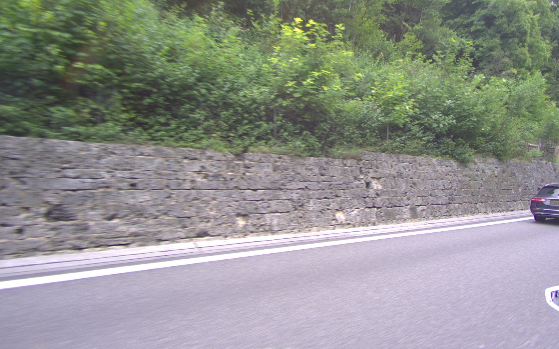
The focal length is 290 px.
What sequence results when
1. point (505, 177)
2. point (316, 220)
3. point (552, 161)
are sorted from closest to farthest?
point (316, 220)
point (505, 177)
point (552, 161)

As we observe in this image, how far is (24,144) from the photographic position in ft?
16.5

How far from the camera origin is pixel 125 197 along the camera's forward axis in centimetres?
565

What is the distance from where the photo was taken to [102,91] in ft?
19.4

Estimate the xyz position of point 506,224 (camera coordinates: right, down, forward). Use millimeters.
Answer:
(7819, 1615, 9957)

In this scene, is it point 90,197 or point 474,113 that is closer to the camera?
point 90,197

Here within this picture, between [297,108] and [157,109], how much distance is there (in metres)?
4.00

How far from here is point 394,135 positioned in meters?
11.1

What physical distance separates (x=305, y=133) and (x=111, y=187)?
5.45m

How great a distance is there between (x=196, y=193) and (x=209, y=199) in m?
0.32

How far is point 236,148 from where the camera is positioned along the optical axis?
7.31 meters

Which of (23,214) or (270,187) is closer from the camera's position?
(23,214)

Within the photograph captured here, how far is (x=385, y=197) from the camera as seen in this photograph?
31.3ft

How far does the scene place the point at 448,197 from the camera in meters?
11.5

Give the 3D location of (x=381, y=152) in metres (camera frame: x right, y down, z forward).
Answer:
(3.49, -0.82, 10.05)

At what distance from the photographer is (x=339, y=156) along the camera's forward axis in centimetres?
883

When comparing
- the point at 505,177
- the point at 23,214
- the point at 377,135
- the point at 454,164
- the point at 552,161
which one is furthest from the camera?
the point at 552,161

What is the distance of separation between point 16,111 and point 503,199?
60.0 feet

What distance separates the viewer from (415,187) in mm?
10536

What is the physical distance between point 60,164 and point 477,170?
15.5 meters

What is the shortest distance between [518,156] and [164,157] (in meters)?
19.3

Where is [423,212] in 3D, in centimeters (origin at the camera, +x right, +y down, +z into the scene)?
(516, 125, 1042)

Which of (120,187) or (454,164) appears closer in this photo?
(120,187)
